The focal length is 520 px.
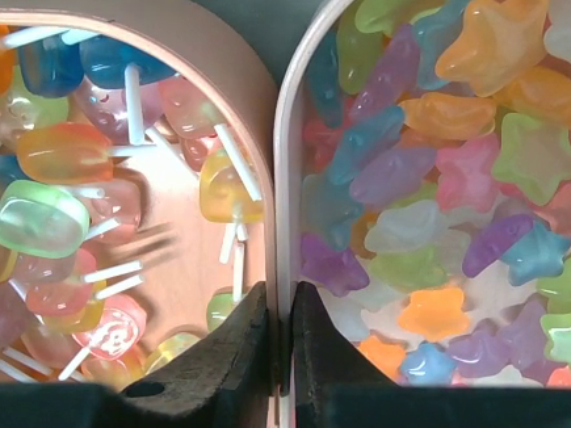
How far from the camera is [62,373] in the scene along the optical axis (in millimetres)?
173

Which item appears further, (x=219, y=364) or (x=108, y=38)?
(x=108, y=38)

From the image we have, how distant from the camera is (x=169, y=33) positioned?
0.104 m

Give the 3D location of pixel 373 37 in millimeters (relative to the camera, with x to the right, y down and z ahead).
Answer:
(19, -38, 113)

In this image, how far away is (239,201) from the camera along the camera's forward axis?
0.135 meters

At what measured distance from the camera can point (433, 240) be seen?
0.136m

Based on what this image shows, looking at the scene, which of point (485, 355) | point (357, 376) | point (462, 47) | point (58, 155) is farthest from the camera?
point (485, 355)

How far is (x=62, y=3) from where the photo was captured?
0.104 m

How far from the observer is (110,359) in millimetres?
170

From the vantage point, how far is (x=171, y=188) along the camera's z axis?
0.474 feet

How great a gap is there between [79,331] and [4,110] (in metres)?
0.071

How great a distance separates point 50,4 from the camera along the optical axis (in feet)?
0.336

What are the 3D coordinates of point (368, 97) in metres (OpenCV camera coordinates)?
(0.019, -0.027, 0.119)

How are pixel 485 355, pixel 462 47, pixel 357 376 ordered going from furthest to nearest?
1. pixel 485 355
2. pixel 462 47
3. pixel 357 376

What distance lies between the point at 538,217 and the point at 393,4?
0.066 meters

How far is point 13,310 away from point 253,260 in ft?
0.254

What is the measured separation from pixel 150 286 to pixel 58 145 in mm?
51

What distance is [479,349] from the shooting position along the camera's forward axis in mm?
154

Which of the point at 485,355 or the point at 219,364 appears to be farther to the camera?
the point at 485,355

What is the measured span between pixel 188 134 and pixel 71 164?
0.104ft

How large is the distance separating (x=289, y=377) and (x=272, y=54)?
0.082 m

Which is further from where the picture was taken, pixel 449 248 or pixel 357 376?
pixel 449 248

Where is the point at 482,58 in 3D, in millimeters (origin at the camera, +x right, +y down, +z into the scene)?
(43, -34, 112)
